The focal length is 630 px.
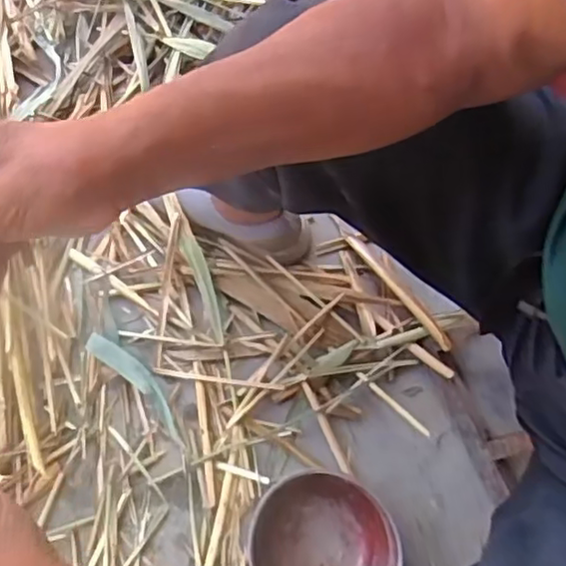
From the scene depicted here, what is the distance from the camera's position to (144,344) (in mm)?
822

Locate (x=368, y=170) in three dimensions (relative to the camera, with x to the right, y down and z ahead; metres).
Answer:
(0.060, -0.081, 0.455)

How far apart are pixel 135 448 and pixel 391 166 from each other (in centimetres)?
51.9

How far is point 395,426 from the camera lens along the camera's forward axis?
83.0 cm

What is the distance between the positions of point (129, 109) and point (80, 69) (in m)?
0.681

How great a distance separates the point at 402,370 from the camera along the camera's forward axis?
84.6 centimetres

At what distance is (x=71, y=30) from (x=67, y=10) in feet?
0.103

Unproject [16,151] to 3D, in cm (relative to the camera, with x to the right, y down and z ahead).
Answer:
(-12.9, -6.3, 28.7)

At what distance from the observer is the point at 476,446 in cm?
82.1

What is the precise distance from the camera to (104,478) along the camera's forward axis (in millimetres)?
791

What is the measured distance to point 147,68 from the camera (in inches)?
34.83

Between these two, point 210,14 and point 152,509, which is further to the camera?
point 210,14

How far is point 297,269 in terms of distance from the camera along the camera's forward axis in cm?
85.9

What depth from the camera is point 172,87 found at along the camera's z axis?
318mm

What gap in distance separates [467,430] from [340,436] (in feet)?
0.496

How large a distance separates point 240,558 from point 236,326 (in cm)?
26.7

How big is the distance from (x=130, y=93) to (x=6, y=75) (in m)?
0.193

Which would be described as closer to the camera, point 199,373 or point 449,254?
point 449,254

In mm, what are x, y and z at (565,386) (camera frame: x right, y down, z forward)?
(192, 69, 479)

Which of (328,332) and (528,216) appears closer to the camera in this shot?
(528,216)

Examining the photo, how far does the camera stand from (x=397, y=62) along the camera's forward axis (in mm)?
343

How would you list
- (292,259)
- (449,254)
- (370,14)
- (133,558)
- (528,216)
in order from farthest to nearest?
(292,259) → (133,558) → (449,254) → (528,216) → (370,14)

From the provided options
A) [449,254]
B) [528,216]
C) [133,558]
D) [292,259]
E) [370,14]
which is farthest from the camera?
[292,259]
